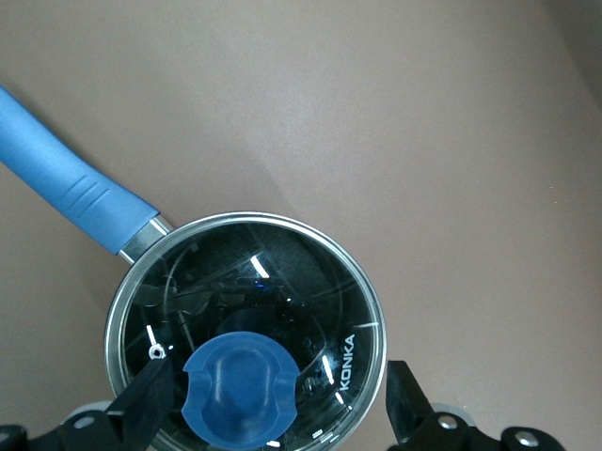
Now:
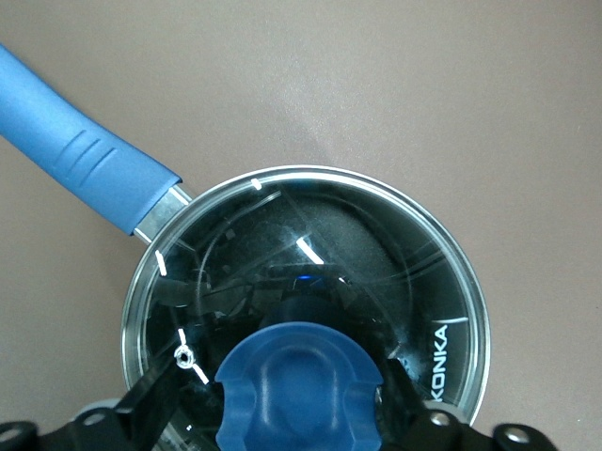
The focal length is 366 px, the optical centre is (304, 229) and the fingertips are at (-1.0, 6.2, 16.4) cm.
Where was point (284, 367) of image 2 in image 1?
[233, 362]
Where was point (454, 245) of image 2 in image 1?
[364, 277]
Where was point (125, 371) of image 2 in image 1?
[110, 361]
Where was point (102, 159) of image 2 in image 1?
[98, 197]
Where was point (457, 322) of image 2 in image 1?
[367, 327]
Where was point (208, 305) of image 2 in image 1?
[175, 306]
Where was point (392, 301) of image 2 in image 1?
[320, 311]
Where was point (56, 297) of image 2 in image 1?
[38, 298]
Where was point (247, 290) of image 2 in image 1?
[210, 295]
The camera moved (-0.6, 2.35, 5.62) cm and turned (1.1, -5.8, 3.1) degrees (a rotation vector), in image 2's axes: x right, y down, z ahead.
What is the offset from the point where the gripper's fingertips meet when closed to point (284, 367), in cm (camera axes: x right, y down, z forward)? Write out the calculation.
Same point in image 1: (233, 362)
Lens distortion: small
With the camera's turn undone = (233, 362) rotated by (-1.1, 5.8, -3.1) degrees = (278, 371)
Shift in x = 278 - 284 = -6 px, too small to triangulate
Depth by eye: about 13.1 cm
Right of the camera = (x - centre x) * depth / focal length = (284 - 304) * 13.1 / 366 = -0.7 cm
Down from the camera = (y - centre y) * depth / focal length = (367 - 229) * 13.1 / 366 = 4.9 cm
From the fingertips = (right, down, depth) - fingertips = (-0.7, 4.9, 13.1) - (-1.0, 6.2, 16.4) = (0.3, -1.3, -3.3) cm
Is that point where the fingertips would close? maybe
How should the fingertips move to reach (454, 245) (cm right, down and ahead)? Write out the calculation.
Same point in image 1: (364, 277)
Lens distortion: small
With the camera's turn undone = (364, 277) rotated by (-1.1, 5.8, -3.1) degrees = (406, 281)
Shift in x = 406 - 454 = -48 px
Pixels from centre = 406 - 304 = 102 px
Depth = (focal length * move right - pixels from centre * move ahead) / shift = (366 * (-0.6) - 102 * 5.62) / (-48) = (-219.6 - 573.24) / (-48) = -792.84 / (-48) = 16.5 cm
Right of the camera = (x - centre x) * depth / focal length = (454 - 304) * 16.5 / 366 = 6.8 cm
Down from the camera = (y - centre y) * depth / focal length = (245 - 229) * 16.5 / 366 = 0.7 cm
From the fingertips = (right, down, depth) - fingertips = (6.8, 0.7, 16.5) - (-1.0, 6.2, 16.4) = (7.8, -5.5, 0.1) cm
Is that point where the fingertips would close? no
